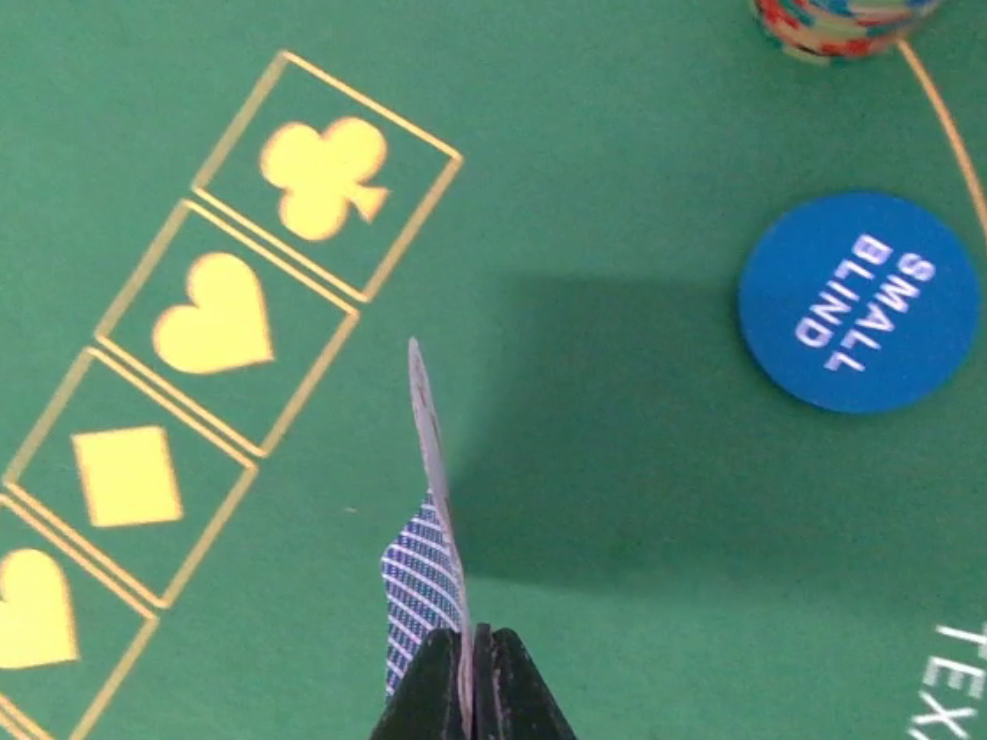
The blue chip at [860, 291] measures 49 millimetres across.
The camera is separated from the blue chip at [860, 291] by 148 millimetres.
